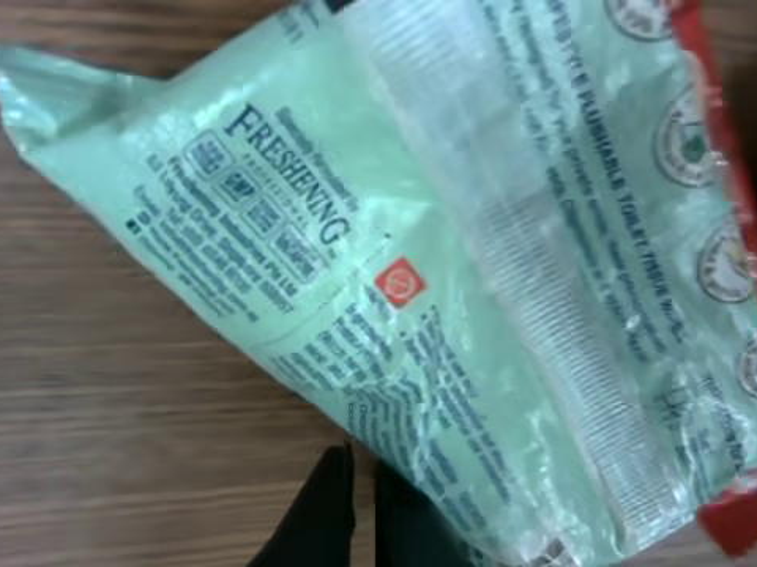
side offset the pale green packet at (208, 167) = 2 cm left
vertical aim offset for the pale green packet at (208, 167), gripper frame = 6 cm up
